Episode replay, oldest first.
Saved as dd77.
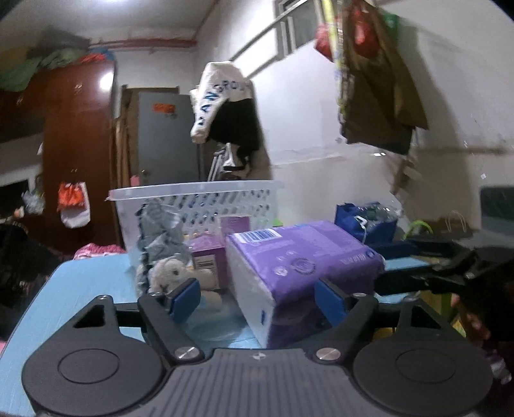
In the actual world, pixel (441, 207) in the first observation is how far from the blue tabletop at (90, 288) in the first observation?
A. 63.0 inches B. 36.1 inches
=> B.
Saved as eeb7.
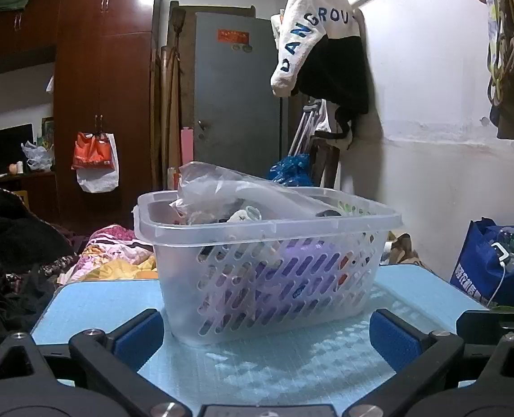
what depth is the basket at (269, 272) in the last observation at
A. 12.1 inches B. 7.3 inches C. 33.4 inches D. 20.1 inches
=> A.
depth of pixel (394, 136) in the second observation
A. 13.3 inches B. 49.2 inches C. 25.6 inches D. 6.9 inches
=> B.
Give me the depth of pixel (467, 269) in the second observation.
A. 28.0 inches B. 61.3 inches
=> A.
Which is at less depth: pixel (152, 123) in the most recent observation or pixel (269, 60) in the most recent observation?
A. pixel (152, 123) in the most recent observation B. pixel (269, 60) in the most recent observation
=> A.
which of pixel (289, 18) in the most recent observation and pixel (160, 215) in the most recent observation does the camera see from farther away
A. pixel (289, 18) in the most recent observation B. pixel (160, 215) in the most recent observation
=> A.
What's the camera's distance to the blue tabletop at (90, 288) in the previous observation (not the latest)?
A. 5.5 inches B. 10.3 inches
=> B.
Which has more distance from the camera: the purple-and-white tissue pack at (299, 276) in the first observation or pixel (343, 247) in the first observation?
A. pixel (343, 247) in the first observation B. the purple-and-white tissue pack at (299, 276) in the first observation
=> A.
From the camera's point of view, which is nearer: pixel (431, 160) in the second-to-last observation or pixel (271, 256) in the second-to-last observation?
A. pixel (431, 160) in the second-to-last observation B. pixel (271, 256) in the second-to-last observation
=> B.
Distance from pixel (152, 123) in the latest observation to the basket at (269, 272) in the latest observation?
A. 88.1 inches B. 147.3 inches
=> A.
